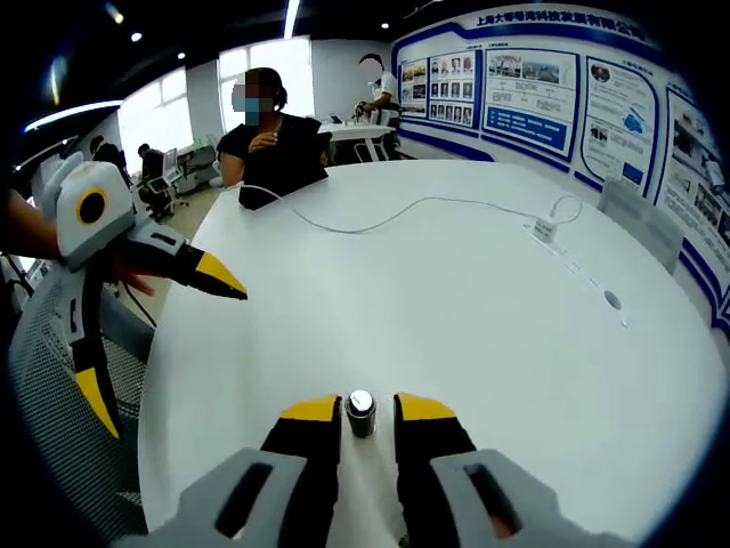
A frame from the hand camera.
Prompt: In this picture, how far from the camera is the point at <210, 320>, in m? Roughly is fine.
Response: 0.22 metres

Prompt: Who's closer to the camera, the point at <283, 242> or the point at <193, 153>?
Response: the point at <283, 242>

Prompt: Measure how far the point at <356, 445> and the point at <283, 242> are from each other. (Unit: m) Roughly is fine.
Response: 0.28 metres

Prompt: what is distance of the point at <189, 225> to the camera
(Unit: m) Roughly is fine.
Response: 2.28 metres

Prompt: Distance from the point at <502, 247> to the point at <210, 320>, in m? Roughly is fine.
Response: 0.39 metres

Prompt: Camera-to-point at <356, 445> range, in m? Roughly is fine.
Response: 0.13 metres

